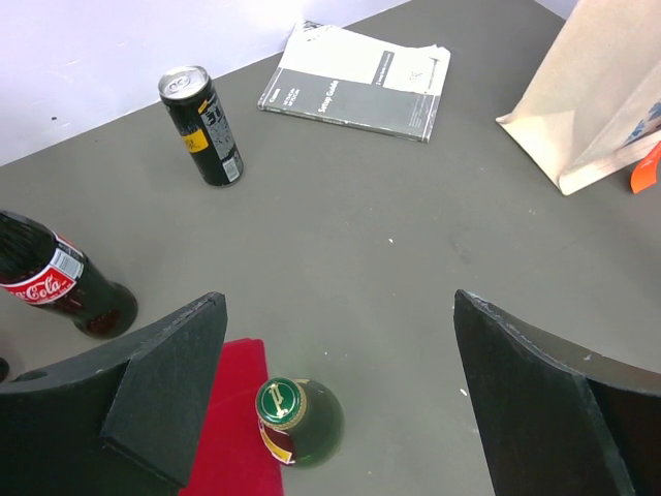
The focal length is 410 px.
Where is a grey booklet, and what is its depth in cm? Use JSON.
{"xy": [356, 83], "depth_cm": 61.2}
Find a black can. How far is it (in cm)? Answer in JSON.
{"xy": [201, 126], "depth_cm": 44.2}
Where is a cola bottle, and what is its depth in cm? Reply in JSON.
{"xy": [52, 279], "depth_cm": 32.7}
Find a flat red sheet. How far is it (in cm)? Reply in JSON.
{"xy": [232, 434], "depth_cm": 38.5}
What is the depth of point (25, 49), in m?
0.486
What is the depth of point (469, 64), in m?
0.641
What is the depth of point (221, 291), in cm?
46.0
